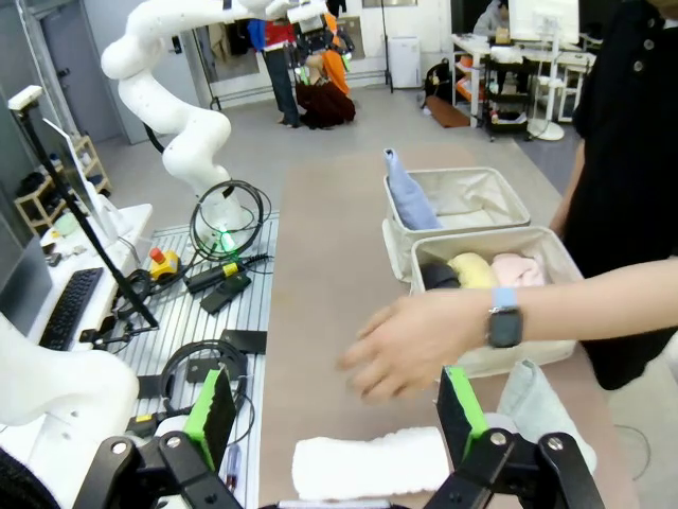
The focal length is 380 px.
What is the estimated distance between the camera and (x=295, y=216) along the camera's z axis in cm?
100.7

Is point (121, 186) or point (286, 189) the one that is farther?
point (121, 186)

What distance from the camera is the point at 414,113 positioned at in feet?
11.648

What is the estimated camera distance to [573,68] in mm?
2668

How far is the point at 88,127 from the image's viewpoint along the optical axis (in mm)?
3925

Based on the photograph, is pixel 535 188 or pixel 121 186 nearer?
pixel 535 188

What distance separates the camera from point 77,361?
0.399m

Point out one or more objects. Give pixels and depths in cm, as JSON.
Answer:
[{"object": "dark grey roll", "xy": [440, 278], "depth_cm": 67.0}, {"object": "white roll", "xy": [371, 462], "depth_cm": 47.4}]

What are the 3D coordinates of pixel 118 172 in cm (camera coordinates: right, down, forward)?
(-230.9, -94.9, 346.4)

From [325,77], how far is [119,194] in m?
2.219

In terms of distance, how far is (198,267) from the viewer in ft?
3.679

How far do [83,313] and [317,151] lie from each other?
8.367 feet

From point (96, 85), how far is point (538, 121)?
481.6 cm

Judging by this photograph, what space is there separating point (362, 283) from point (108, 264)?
543 mm

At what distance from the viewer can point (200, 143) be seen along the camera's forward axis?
93.4 centimetres

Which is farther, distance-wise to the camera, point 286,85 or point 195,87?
point 195,87

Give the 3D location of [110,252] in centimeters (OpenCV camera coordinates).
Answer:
(-74.7, -3.4, 109.9)

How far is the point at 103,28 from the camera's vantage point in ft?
9.663
